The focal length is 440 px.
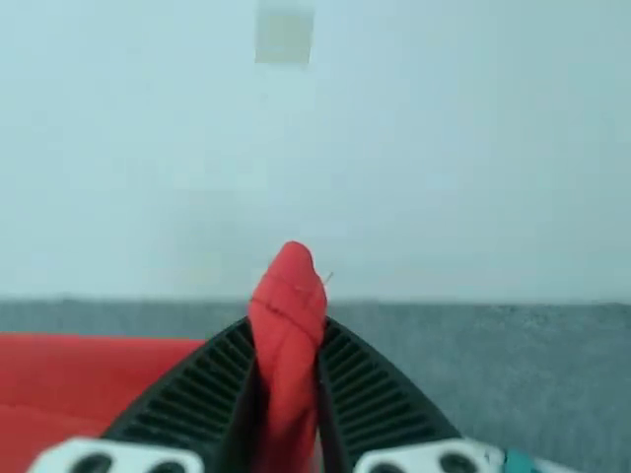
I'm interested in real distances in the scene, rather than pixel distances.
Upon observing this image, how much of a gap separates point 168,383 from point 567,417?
1.652 feet

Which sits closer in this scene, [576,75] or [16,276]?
[576,75]

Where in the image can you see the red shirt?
(288, 295)

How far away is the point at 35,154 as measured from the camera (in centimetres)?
51.9

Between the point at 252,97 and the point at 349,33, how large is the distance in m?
0.122

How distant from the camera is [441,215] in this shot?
58.1cm

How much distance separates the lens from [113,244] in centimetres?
60.2

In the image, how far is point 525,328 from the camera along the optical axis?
57.7 centimetres

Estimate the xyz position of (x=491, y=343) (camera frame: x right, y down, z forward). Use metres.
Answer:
(0.206, 0.132, 0.554)

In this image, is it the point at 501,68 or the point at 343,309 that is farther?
the point at 343,309

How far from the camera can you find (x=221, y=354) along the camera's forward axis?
0.339 ft

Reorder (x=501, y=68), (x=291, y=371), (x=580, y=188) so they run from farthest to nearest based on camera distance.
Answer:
1. (x=580, y=188)
2. (x=501, y=68)
3. (x=291, y=371)

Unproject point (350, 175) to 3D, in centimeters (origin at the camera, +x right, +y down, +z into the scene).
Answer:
(3.1, -7.5, 54.7)

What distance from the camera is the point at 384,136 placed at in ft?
1.698

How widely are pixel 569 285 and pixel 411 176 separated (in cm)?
30.8

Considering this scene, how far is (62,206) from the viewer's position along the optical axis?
1.847 ft

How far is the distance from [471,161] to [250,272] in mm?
331

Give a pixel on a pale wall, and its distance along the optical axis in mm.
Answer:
(394, 149), 527 mm

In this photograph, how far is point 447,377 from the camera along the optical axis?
51.0 cm
